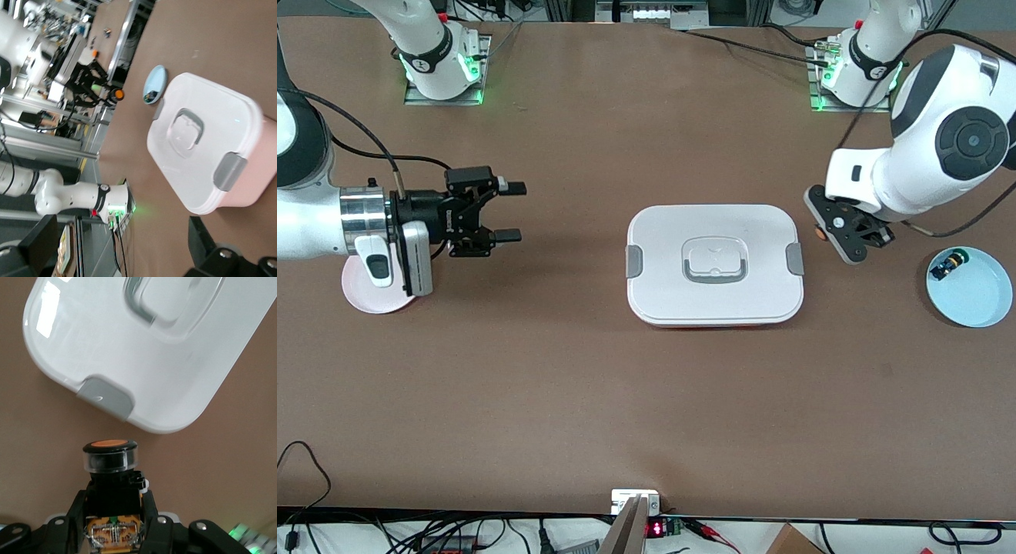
I need to know which of the orange switch seen at (x=110, y=462) and the spot at (x=60, y=530) is farther from the camera. Answer: The orange switch seen at (x=110, y=462)
For this image, determine the depth of the spot at (x=0, y=386). No need to be exact. Answer: 37 cm
Could you check which is nearer to the camera, the spot at (x=267, y=518) or the spot at (x=71, y=506)? Answer: The spot at (x=71, y=506)
Is the spot at (x=46, y=309) less than 50 cm from the camera? Answer: Yes
What's the depth of the spot at (x=119, y=370) in this frame? No need to be exact. Answer: 25 cm
Camera distance of the spot at (x=131, y=334)? No need to be exact. Answer: 25 cm
